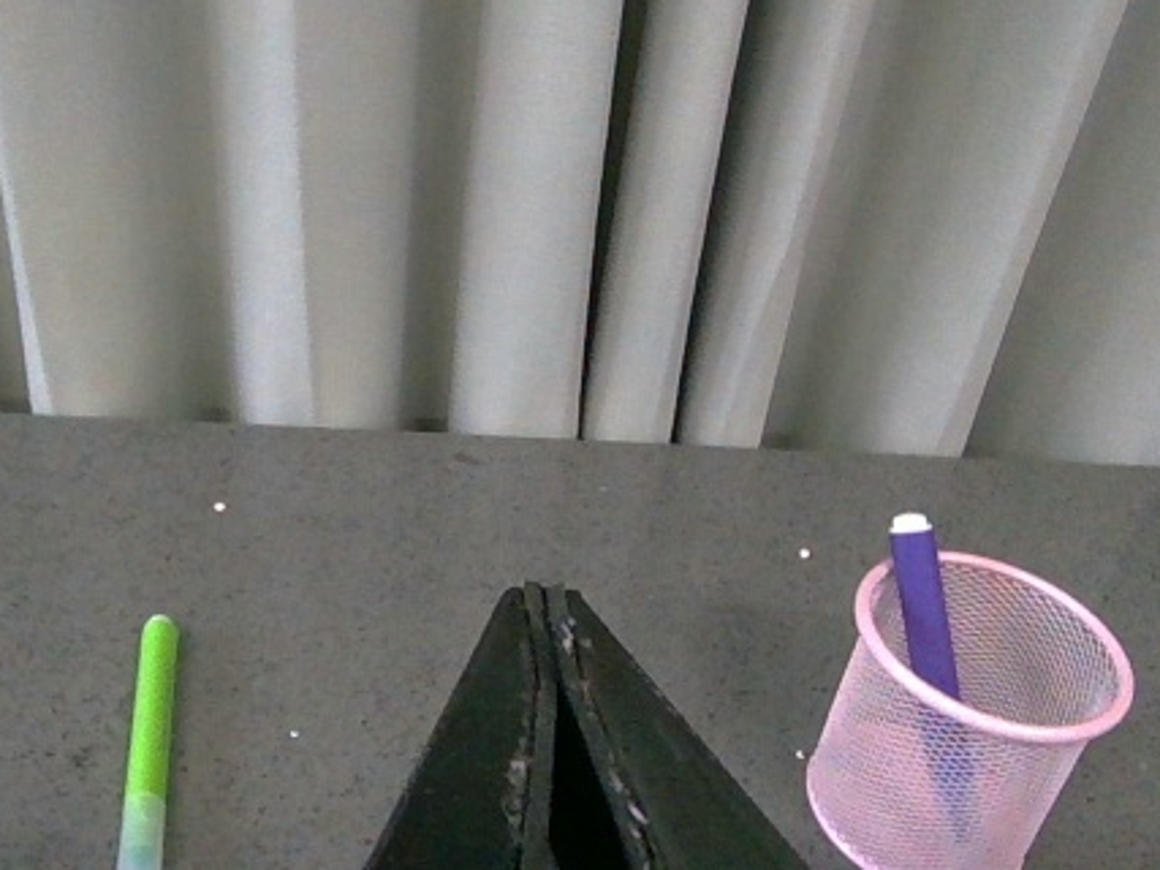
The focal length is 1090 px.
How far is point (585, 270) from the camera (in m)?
0.600
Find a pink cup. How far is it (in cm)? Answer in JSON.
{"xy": [930, 787], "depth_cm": 36.8}
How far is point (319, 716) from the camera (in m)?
0.454
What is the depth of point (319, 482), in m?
0.605
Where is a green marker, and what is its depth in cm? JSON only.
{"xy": [150, 710], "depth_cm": 43.7}
